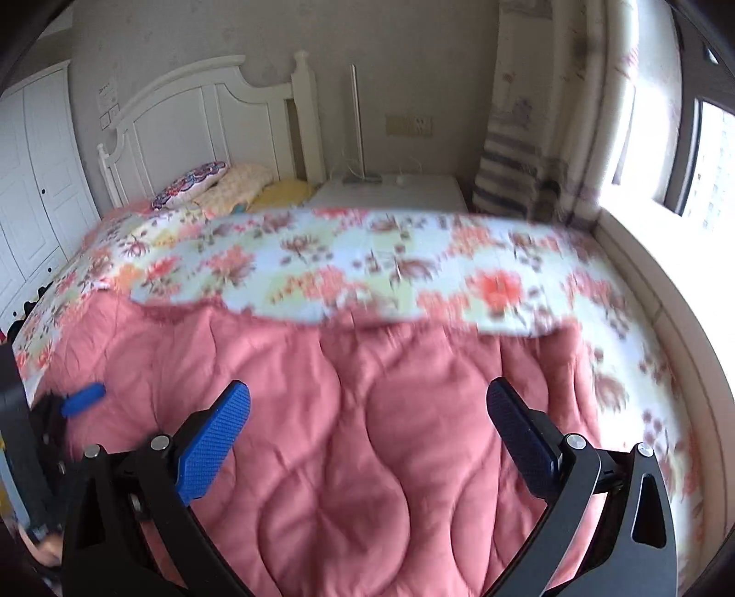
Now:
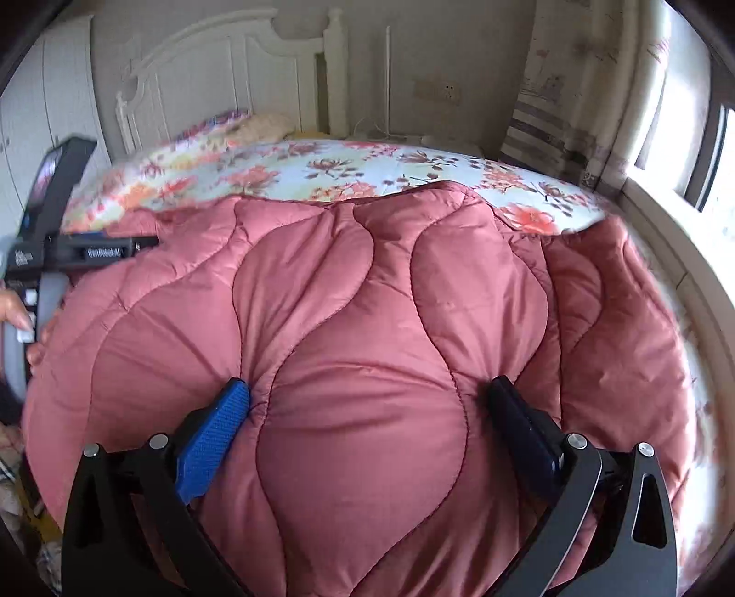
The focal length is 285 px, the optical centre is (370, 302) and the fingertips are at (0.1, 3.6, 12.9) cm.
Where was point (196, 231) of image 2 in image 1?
[178, 357]
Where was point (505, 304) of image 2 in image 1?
[460, 426]
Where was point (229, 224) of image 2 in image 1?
[207, 352]
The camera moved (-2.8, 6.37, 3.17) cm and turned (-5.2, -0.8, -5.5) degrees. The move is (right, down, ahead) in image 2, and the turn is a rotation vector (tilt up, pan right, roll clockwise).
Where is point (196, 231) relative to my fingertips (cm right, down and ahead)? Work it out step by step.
Same point in image 1: (178, 357)
Lens distortion: too large to triangulate
Depth by eye ≈ 14.8 cm
Right of the camera ≈ -10.7 cm
Down from the camera ≈ -4.4 cm
Offset = (right, down, depth) - fingertips = (-10.7, -4.4, 14.8) - (0.1, 3.6, 12.9) = (-10.8, -8.0, 1.9) cm
Would closing now pinch that exact spot? no
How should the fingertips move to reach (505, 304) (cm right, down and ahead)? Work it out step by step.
Same point in image 1: (460, 426)
Lens distortion: too large to triangulate
Depth by eye ≈ 12.6 cm
Right of the camera ≈ 6.5 cm
Down from the camera ≈ 0.1 cm
Offset = (right, down, depth) - fingertips = (6.5, 0.1, 12.6) - (0.1, 3.6, 12.9) = (6.4, -3.5, -0.3) cm
Would closing now pinch that exact spot? no
